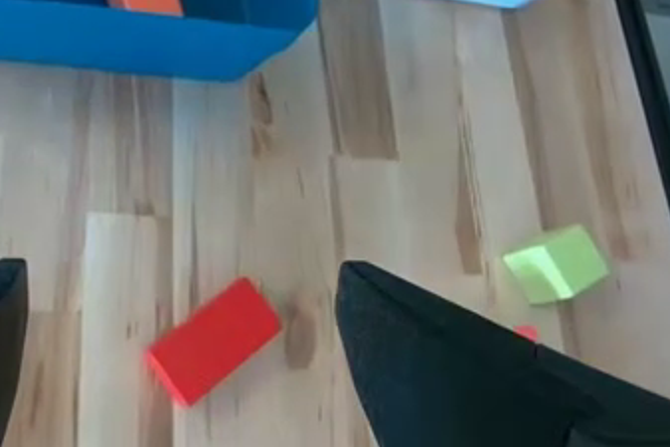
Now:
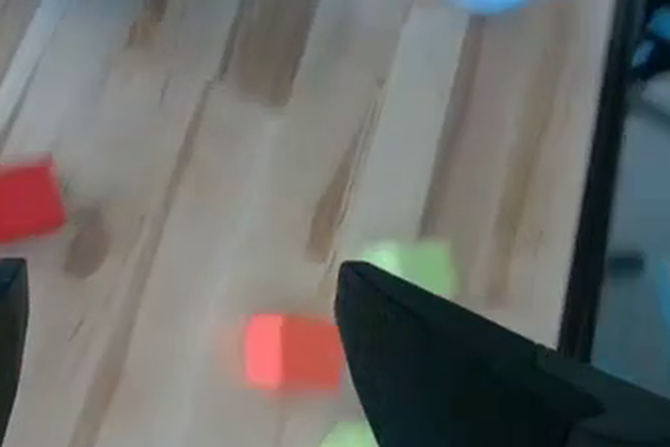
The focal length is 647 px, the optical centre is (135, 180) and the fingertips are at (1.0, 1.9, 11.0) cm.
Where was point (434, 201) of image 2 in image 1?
[542, 186]
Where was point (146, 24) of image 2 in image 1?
[261, 128]
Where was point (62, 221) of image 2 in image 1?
[279, 325]
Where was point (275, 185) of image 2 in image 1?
[417, 224]
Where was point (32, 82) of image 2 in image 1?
[196, 217]
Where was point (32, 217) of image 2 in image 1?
[256, 331]
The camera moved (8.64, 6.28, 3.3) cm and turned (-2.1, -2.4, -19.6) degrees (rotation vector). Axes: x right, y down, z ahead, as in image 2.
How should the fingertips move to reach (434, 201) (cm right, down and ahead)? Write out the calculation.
Same point in image 1: (542, 186)
Lens distortion: small
Corrected for the turn = (542, 186) rotated by (2.1, 2.4, 19.6) degrees = (556, 307)
Parallax in x = 556 − 434 = 122 px
Pixels from centre = 556 − 135 = 421 px
Depth = (focal length × move right − pixels from centre × move ahead) ÷ parallax = (647 × 8.64 − 421 × 3.3) ÷ 122 = (5590.08 − 1389.3) ÷ 122 = 4200.78 ÷ 122 = 34.4 cm
Right of the camera = (x − centre x) × depth ÷ focal length = (434 − 135) × 34.4 ÷ 647 = 15.9 cm
Down from the camera = (y − centre y) × depth ÷ focal length = (201 − 180) × 34.4 ÷ 647 = 1.1 cm
Offset = (right, down, depth) − fingertips = (15.9, 1.1, 34.4) − (1.0, 1.9, 11.0) = (14.9, -0.8, 23.4) cm
Is that point where the fingertips would close? no
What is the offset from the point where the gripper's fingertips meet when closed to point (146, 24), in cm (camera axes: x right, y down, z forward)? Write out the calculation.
Same point in image 1: (261, 128)
Lens distortion: small
Corrected for the turn = (261, 128) rotated by (2.1, 2.4, 19.6) degrees = (304, 154)
Parallax in x = 304 − 146 = 158 px
Pixels from centre = 304 − 135 = 169 px
Depth = (focal length × move right − pixels from centre × move ahead) ÷ parallax = (647 × 8.64 − 169 × 3.3) ÷ 158 = (5590.08 − 557.7) ÷ 158 = 5032.38 ÷ 158 = 31.9 cm
Right of the camera = (x − centre x) × depth ÷ focal length = (146 − 135) × 31.9 ÷ 647 = 0.5 cm
Down from the camera = (y − centre y) × depth ÷ focal length = (24 − 180) × 31.9 ÷ 647 = -7.7 cm
Offset = (right, down, depth) − fingertips = (0.5, -7.7, 31.9) − (1.0, 1.9, 11.0) = (-0.5, -9.6, 20.9) cm
Is that point where the fingertips would close? no
